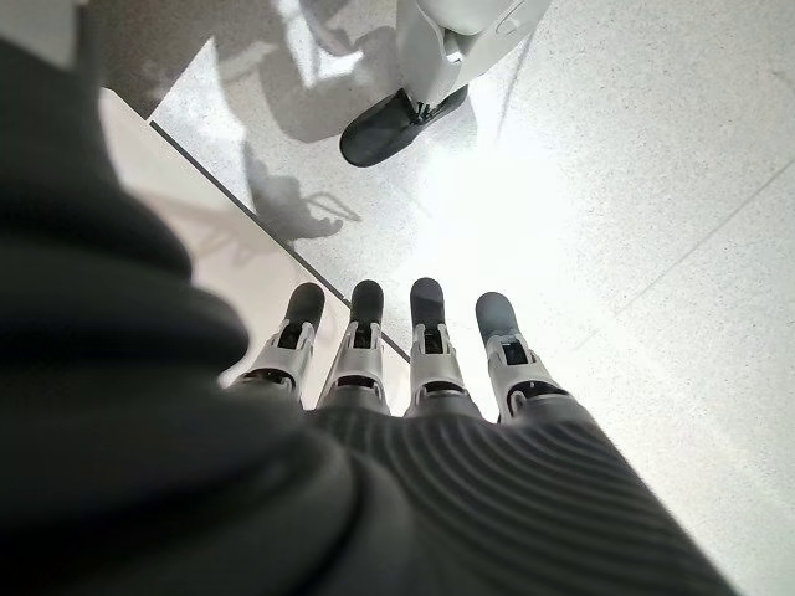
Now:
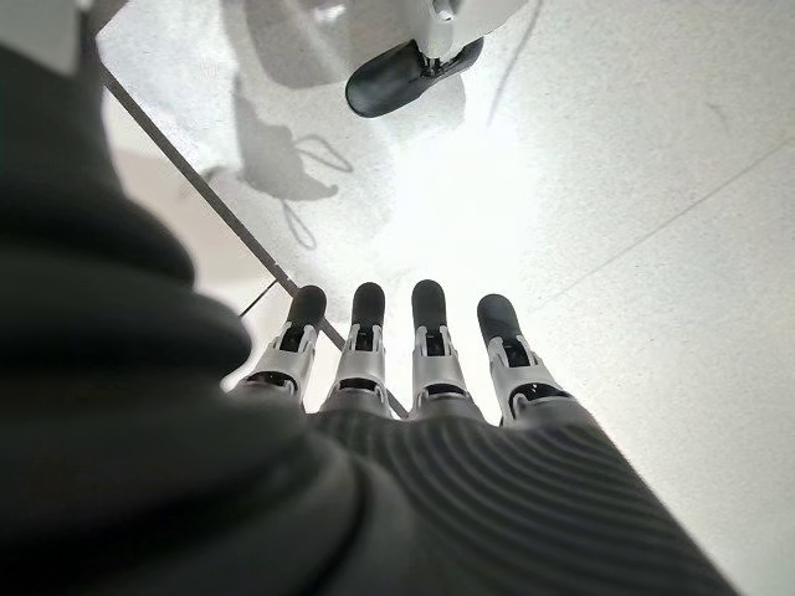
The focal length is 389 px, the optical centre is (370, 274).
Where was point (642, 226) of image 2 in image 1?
[724, 206]
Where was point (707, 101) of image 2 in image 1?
[769, 69]
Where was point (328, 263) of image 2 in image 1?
hidden
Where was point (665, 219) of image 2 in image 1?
[747, 195]
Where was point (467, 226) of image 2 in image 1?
[535, 231]
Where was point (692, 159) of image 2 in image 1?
[765, 129]
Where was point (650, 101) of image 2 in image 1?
[710, 77]
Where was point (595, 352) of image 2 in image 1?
[695, 346]
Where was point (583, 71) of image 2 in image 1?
[634, 58]
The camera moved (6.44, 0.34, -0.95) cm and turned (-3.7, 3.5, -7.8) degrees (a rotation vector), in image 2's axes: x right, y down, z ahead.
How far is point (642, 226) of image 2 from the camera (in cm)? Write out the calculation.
Match in image 1: (724, 206)
Lens distortion: too large to triangulate
Depth by eye: about 59.7 cm
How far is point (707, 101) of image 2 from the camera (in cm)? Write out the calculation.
Match in image 1: (769, 69)
Lens distortion: too large to triangulate
Depth by eye: about 55.5 cm
